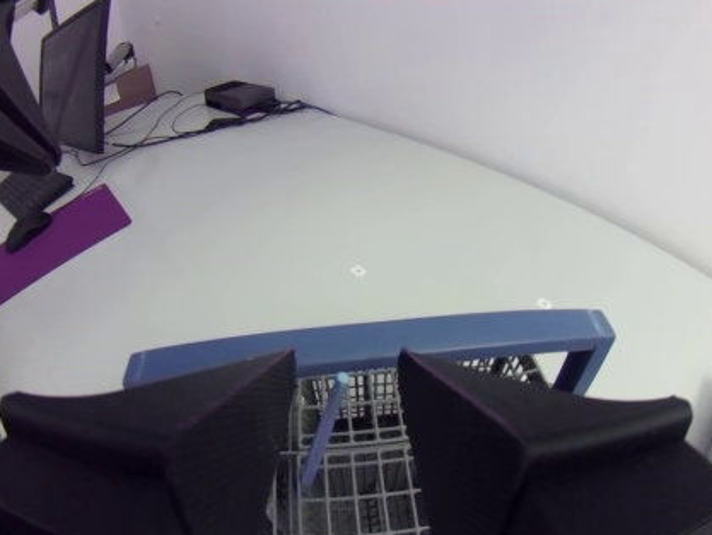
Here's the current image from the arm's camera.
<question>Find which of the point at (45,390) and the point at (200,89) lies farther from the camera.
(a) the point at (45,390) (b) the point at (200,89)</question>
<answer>b</answer>
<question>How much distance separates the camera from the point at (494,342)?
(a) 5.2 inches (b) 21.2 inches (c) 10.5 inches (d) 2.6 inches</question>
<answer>a</answer>
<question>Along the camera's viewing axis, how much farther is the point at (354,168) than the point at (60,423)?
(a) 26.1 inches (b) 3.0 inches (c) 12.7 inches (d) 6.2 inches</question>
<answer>a</answer>
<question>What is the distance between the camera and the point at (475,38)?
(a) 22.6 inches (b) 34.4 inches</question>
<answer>a</answer>
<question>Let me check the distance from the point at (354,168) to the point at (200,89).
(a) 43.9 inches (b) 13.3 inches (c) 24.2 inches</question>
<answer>a</answer>
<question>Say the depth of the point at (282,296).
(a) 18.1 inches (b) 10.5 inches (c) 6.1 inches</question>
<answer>a</answer>
